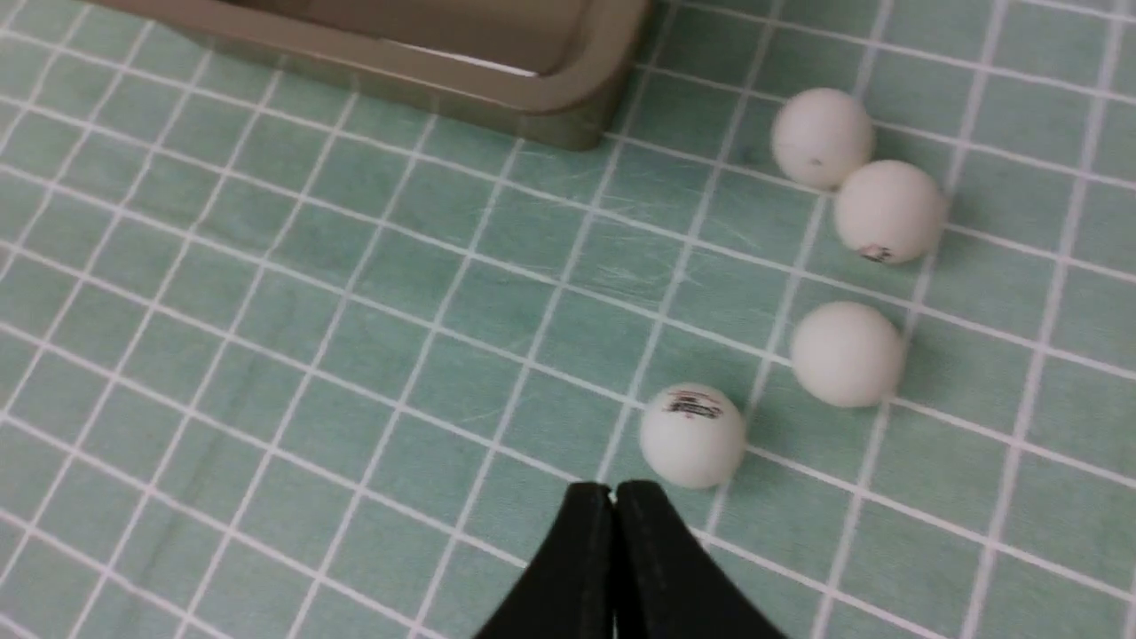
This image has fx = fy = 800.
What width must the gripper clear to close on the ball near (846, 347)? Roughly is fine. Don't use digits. Forty millimetres
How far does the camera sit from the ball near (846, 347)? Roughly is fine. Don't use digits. Two hundred ninety-six millimetres
